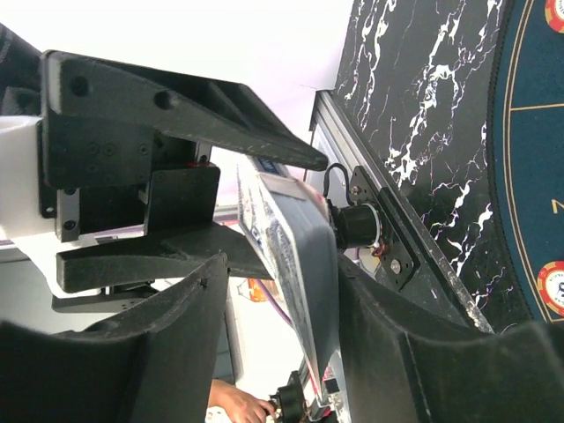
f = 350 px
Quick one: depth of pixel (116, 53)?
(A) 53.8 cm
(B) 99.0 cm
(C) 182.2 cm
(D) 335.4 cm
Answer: A
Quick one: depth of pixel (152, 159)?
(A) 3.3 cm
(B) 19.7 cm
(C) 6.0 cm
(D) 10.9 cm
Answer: B
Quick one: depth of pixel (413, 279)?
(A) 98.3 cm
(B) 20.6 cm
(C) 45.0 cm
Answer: C
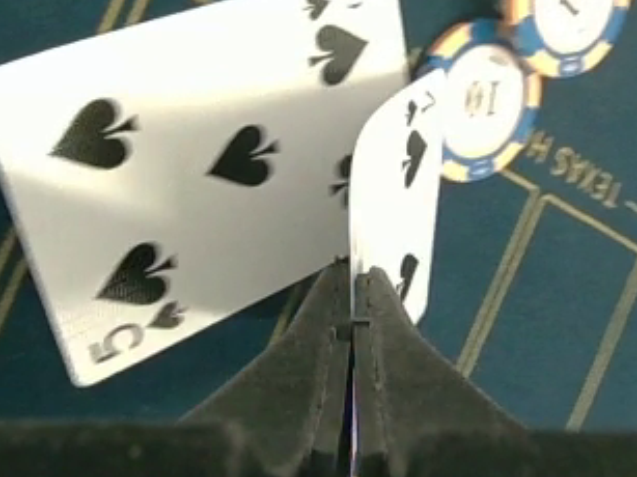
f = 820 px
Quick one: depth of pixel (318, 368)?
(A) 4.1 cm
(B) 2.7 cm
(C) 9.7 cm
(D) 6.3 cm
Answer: C
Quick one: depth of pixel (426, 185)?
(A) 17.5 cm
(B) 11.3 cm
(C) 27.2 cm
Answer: A
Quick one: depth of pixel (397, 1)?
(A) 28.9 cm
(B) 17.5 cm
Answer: B
